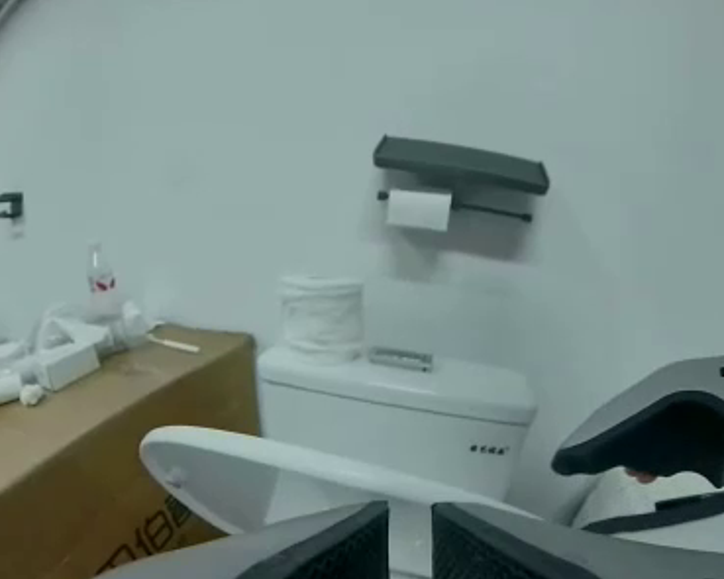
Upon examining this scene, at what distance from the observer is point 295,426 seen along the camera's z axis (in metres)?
0.361

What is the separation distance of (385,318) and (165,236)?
0.572 metres

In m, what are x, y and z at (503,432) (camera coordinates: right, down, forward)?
(0.161, 0.161, 0.287)

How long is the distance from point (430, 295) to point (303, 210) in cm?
30.3

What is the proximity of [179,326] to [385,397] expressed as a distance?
2.059ft

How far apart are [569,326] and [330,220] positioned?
525 millimetres

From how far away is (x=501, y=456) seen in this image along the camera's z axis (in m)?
0.289

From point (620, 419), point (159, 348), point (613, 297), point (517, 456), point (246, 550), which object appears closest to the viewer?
point (246, 550)

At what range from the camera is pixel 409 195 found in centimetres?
49.7

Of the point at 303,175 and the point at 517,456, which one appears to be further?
the point at 303,175

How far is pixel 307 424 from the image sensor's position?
0.355 meters

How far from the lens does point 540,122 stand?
0.471m

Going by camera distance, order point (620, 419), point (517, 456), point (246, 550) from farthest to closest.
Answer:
point (517, 456)
point (620, 419)
point (246, 550)

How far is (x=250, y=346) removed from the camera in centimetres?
65.4

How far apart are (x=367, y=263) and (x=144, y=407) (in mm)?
454

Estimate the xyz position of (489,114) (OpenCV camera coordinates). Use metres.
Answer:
(0.217, -0.327, 0.491)

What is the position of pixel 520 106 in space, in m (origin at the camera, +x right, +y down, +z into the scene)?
(0.272, -0.348, 0.474)

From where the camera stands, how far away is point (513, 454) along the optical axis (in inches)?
11.30

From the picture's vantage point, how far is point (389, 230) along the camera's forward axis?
575 mm

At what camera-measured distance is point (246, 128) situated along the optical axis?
0.605m

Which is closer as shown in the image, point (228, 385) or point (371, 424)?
point (371, 424)

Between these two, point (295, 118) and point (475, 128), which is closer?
point (475, 128)

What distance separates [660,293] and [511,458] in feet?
1.722
